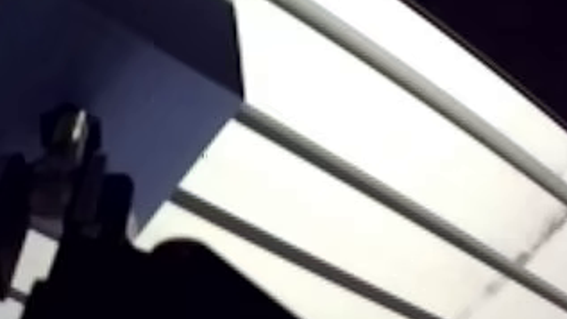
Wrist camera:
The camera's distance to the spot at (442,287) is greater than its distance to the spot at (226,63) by 14.4cm.
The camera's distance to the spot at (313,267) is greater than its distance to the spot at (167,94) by 14.3cm.
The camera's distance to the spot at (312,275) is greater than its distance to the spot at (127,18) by 15.0cm.
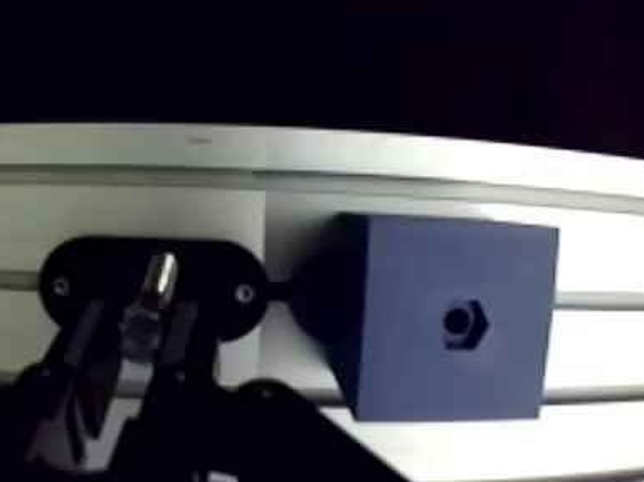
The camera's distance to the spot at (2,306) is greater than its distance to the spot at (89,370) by 13.8cm.
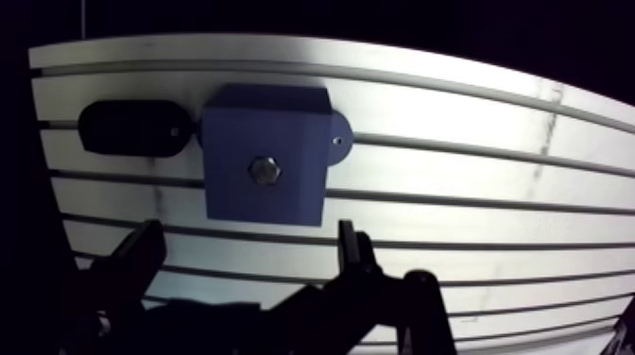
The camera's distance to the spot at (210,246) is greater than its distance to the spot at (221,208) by 10.3cm.
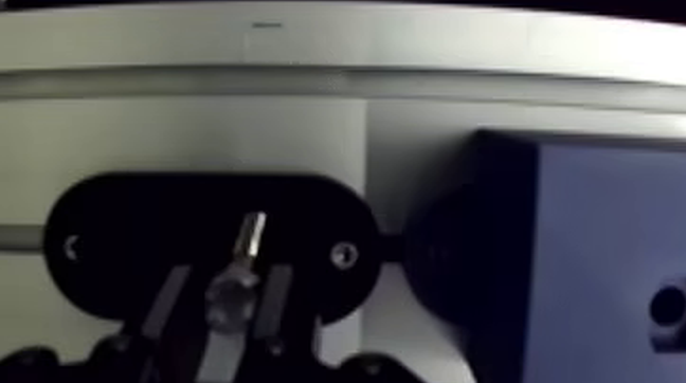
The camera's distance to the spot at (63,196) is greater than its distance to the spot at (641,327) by 5.9cm.
